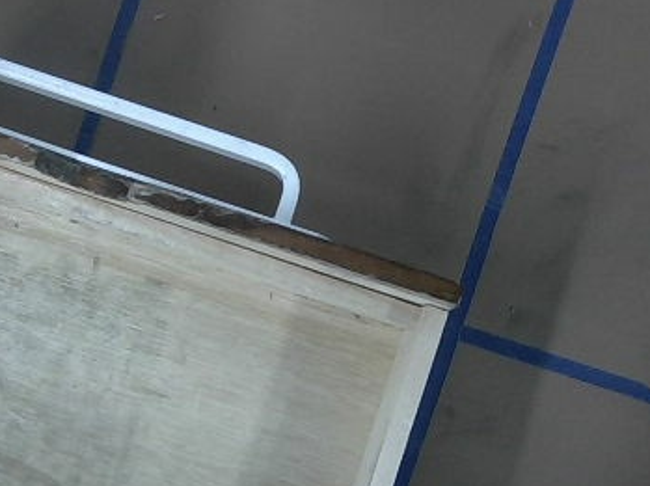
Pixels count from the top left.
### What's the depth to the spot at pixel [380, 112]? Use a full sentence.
From where the picture was taken, the spot at pixel [380, 112] is about 51.8 centimeters away.

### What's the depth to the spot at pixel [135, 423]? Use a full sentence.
From where the picture was taken, the spot at pixel [135, 423] is about 40.5 centimeters away.

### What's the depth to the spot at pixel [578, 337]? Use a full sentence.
From where the picture was taken, the spot at pixel [578, 337] is about 51.9 centimeters away.

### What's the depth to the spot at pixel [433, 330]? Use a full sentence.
From where the picture was taken, the spot at pixel [433, 330] is about 36.8 centimeters away.

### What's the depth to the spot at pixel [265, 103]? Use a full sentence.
From where the picture was taken, the spot at pixel [265, 103] is about 51.9 centimeters away.

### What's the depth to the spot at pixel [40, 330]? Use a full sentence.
From where the picture was taken, the spot at pixel [40, 330] is about 40.8 centimeters away.

